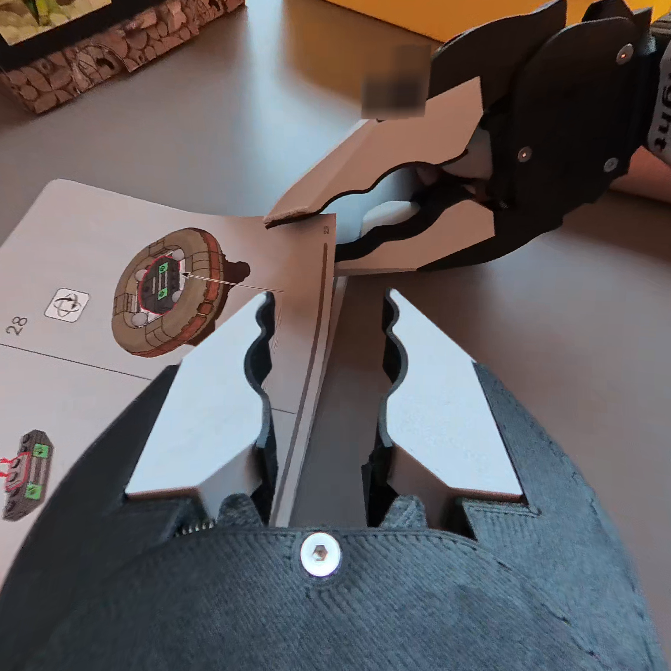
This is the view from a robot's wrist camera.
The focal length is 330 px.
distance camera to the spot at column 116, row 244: 6.9 inches
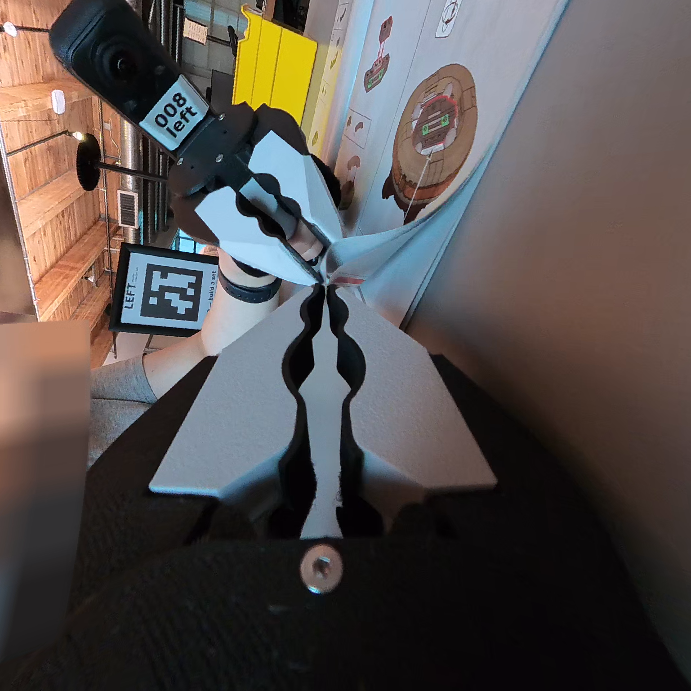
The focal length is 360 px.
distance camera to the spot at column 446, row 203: 5.0 inches
